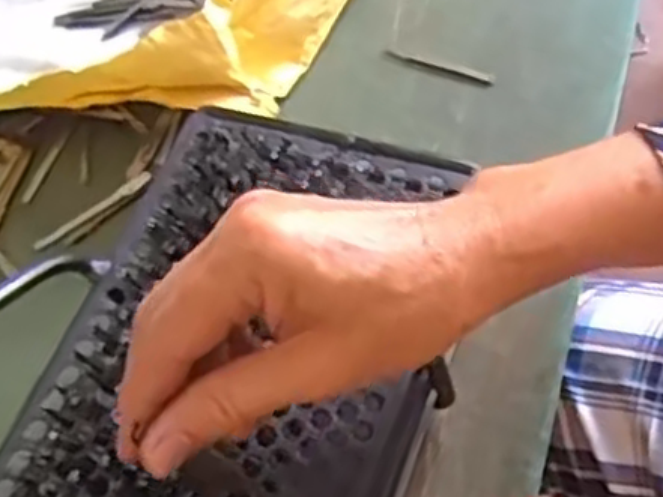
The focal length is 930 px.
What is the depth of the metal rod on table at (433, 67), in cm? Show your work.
Edges: (385, 51), (494, 82)
Physical size ≈ 6.4 cm
Size in the image = √((494 - 385)² + (82 - 51)²) = 113 px
Distance = focal length · physical size / size in the image = 930 · 6.4 / 113 = 52.7 cm
